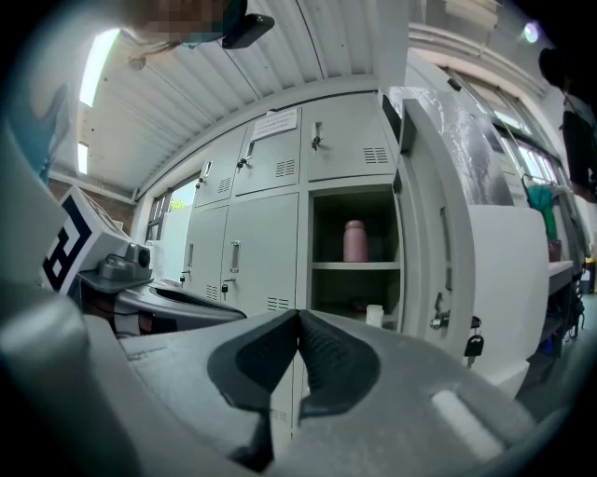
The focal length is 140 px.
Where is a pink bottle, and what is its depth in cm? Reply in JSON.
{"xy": [354, 240], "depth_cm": 42.3}
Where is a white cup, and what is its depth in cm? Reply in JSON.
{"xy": [373, 315], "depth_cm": 32.4}
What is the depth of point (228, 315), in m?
0.106
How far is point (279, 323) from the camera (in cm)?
8.5
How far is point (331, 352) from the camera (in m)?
0.066
